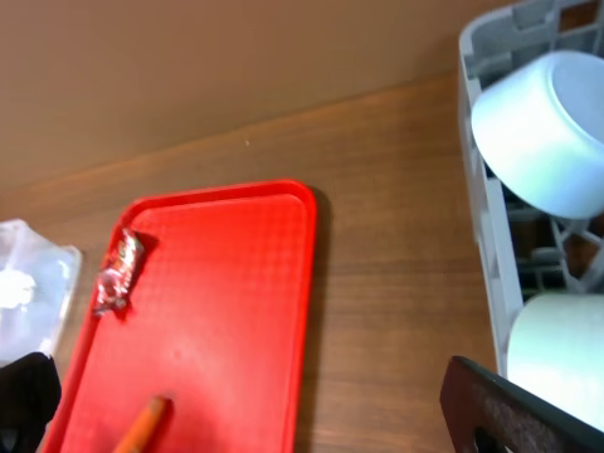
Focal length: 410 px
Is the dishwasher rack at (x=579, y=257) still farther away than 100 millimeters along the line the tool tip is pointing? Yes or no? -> Yes
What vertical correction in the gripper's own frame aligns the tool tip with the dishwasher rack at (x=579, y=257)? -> 0.082 meters down
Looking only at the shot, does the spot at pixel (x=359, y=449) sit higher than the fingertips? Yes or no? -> No
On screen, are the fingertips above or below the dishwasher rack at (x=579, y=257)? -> Below
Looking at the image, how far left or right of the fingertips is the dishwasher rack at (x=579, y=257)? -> 0.258 meters to the right
